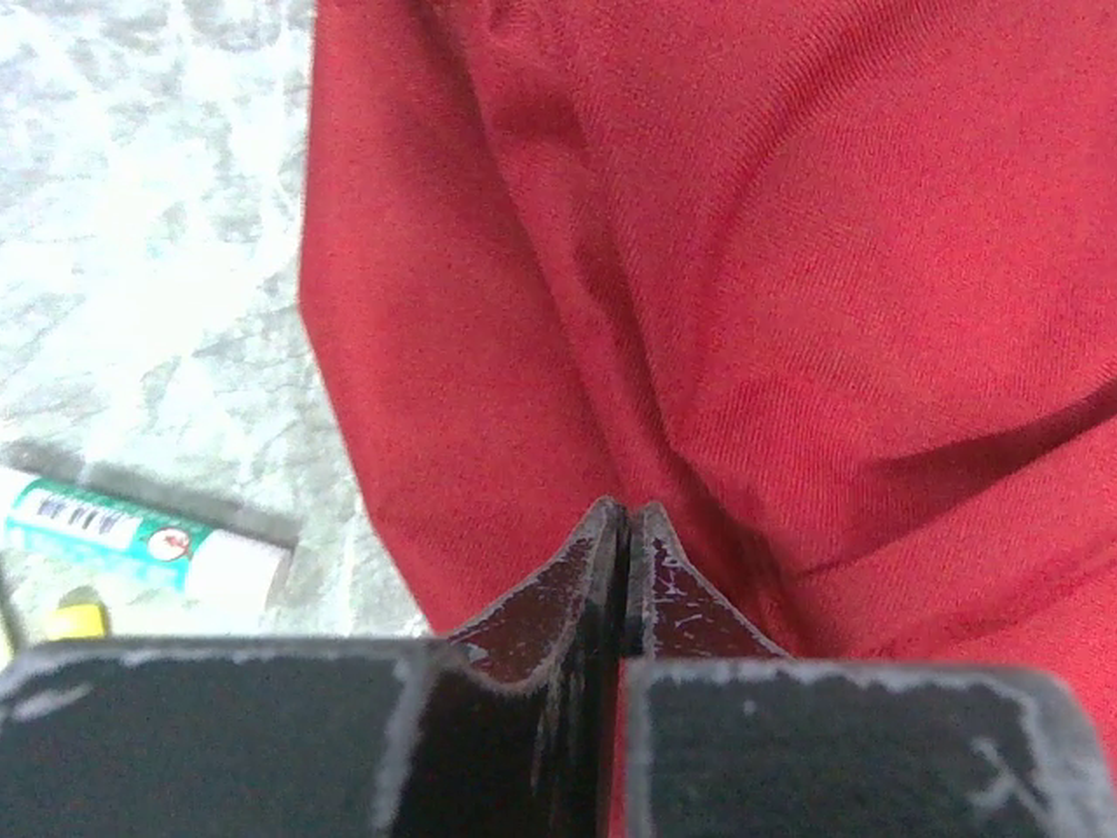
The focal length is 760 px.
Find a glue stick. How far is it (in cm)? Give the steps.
Location: (18, 510)
Opposite edges: (107, 570), (127, 501)
Apparent size = sqrt((127 - 107)^2 + (570 - 501)^2) = 72 px
Real size ≈ 1.9 cm
Distance = focal length * real size / apparent size = 760 * 1.9 / 72 = 20.1 cm
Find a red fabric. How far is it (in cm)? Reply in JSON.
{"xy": [850, 271], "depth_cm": 17.0}
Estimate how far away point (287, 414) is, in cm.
22.6
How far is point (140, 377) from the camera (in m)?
0.218
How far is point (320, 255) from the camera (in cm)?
18.7
